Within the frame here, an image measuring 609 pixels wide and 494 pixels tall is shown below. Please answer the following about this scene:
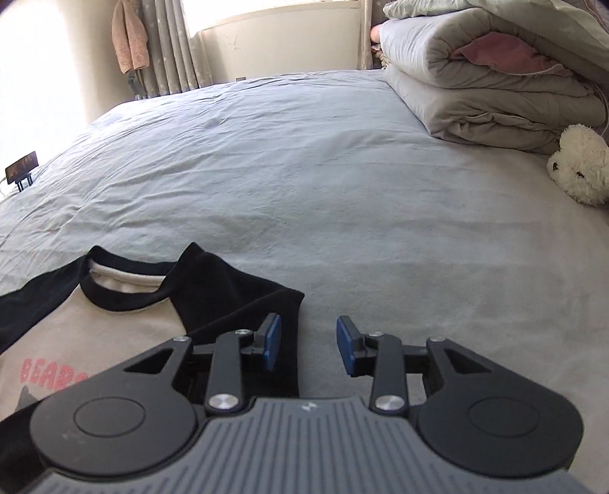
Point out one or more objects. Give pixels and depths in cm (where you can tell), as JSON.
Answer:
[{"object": "grey-blue bedsheet", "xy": [324, 182], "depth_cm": 32.5}, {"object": "white plush toy", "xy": [581, 167]}, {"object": "stand", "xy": [19, 179]}]

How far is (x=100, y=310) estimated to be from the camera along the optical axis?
207 mm

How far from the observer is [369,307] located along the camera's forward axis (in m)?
0.197

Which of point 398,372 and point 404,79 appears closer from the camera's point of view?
point 398,372

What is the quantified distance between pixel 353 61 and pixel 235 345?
2.301 m

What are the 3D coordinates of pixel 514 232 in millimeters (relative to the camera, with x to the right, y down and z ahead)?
(212, -20, 232)

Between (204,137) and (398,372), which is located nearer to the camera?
(398,372)

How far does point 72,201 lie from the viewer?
1.353ft

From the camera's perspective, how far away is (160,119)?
2.504 feet

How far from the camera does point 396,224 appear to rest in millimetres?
258

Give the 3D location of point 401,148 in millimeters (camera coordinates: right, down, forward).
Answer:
(139, -153, 382)

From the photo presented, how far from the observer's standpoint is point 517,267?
20.2cm

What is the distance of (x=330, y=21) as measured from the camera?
1601 millimetres

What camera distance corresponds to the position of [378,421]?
0.051 metres

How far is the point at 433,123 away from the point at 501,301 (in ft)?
1.133

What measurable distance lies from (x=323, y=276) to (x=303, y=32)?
2.250 m

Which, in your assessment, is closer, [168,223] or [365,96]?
[168,223]

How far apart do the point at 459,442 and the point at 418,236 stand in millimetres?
221
